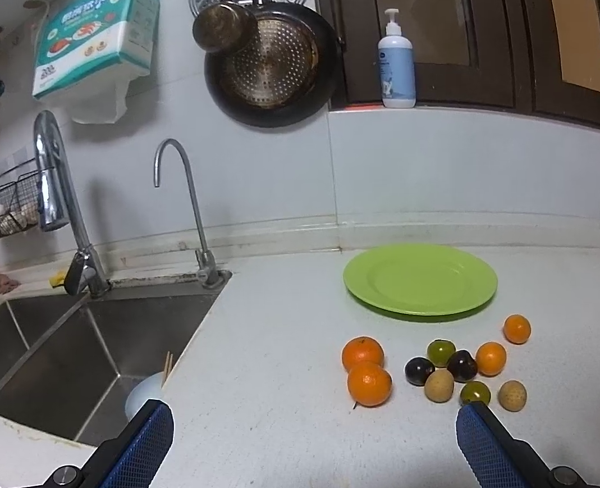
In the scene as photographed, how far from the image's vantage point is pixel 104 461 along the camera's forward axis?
0.207 feet

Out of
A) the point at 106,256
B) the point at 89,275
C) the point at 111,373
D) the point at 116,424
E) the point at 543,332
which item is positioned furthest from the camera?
the point at 106,256

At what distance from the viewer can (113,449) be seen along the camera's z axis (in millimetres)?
69

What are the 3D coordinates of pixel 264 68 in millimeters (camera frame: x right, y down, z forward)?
(-58, -283, 500)

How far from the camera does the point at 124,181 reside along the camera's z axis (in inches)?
25.34

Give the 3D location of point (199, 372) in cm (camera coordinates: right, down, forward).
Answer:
(-11.1, 13.6, 34.6)

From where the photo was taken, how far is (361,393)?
0.26m

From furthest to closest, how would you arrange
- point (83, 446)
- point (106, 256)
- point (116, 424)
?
point (106, 256) → point (116, 424) → point (83, 446)

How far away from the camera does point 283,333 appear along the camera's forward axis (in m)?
0.40

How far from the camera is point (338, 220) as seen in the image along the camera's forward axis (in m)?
0.62

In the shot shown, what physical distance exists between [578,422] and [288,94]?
56.5cm

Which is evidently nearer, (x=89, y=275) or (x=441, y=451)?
(x=441, y=451)

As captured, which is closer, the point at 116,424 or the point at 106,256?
the point at 116,424

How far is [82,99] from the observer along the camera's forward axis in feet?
1.68

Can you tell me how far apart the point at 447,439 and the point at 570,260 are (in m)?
0.48

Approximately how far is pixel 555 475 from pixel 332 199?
1.893 feet

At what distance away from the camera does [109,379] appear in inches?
24.72

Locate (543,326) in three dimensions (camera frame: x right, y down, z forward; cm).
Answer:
(29.8, 8.8, 33.8)

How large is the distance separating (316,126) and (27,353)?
0.65 meters

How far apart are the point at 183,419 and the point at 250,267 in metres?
0.35

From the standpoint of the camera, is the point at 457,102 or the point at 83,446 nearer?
the point at 83,446

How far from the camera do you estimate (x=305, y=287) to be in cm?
50.4

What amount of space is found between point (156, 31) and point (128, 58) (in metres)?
0.12
